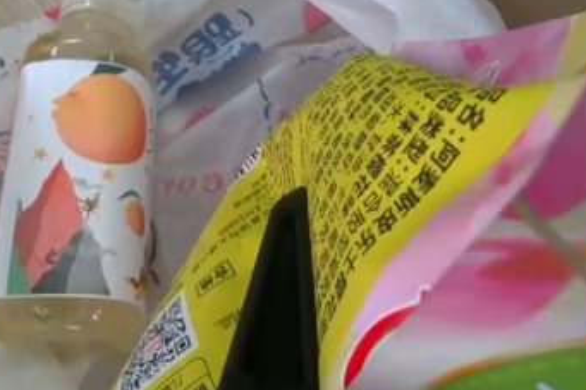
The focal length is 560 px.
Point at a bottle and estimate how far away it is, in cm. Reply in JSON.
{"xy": [69, 279], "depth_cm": 21.8}
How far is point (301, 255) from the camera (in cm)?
9.4
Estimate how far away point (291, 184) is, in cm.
11.9
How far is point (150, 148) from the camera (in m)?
0.257
